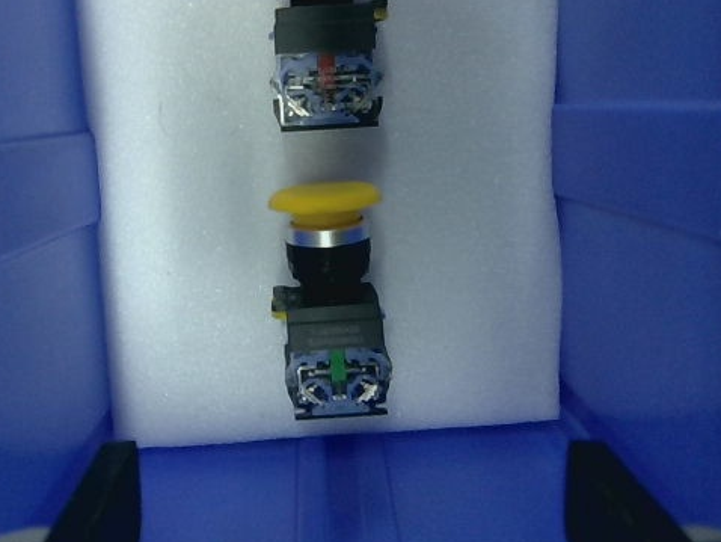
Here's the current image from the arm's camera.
Are you pointing at the yellow button at (326, 293) closely enough that the miss is under 40 millimetres?
Answer:
Yes.
How much left-right adjustment before the fingers are lined up with the red button at (322, 21)? Roughly is fine. Spell it out.
Answer:
Left by seven millimetres.
Along the gripper's pointing direction, how far is the fingertip plane from the red button at (322, 21)? Roughly is fine. Spell it out.
Answer:
Seventy-four millimetres.
Checking: how far is the yellow button at (326, 293) from my camera right now? Roughly is fine. Spell it out.
Answer:
Two hundred thirty-seven millimetres.
In the gripper frame, where vertically is the red button at (322, 21) compared with the gripper's line of pointing? Roughly is fine. Spell it out.
Answer:
Up by one hundred seven millimetres.
